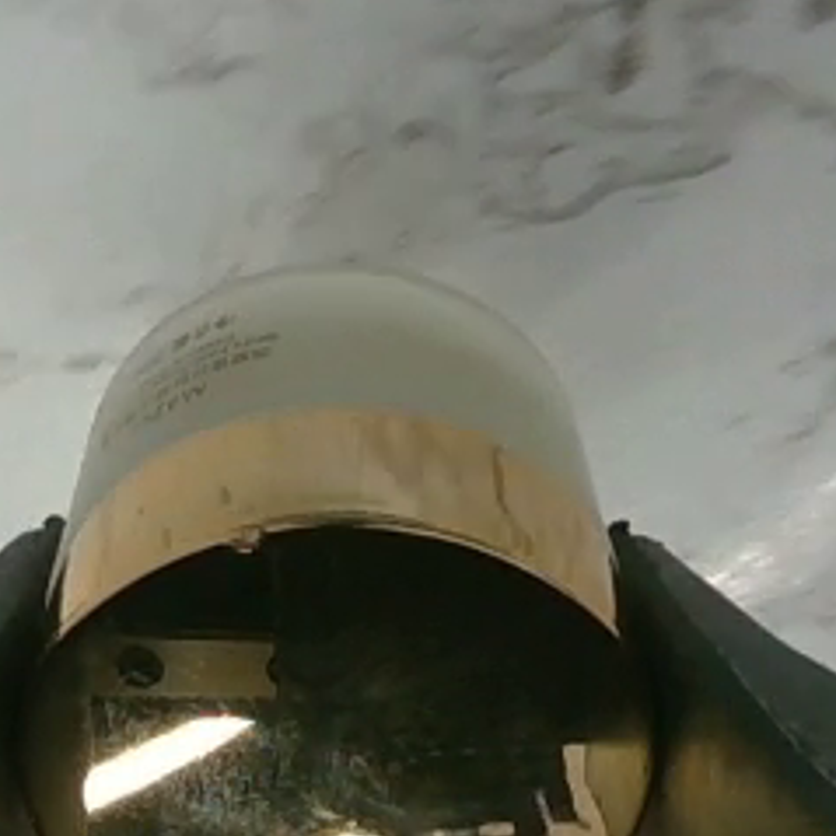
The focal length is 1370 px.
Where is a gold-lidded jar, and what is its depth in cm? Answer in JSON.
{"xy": [341, 739], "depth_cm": 11.9}
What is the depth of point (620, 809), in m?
0.121
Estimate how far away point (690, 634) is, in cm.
11.2
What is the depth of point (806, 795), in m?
0.081
